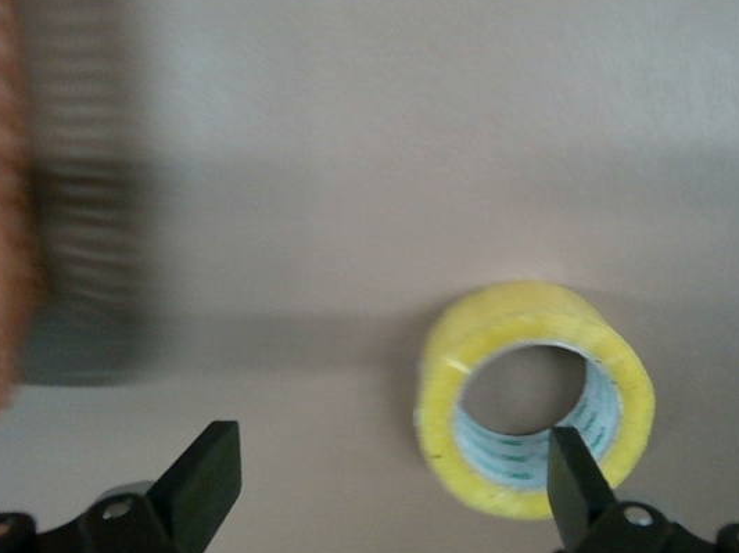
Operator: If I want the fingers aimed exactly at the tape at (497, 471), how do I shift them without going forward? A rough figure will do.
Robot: Right 4 centimeters / down 6 centimeters
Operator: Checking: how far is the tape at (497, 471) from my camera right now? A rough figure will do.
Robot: ~27 centimeters
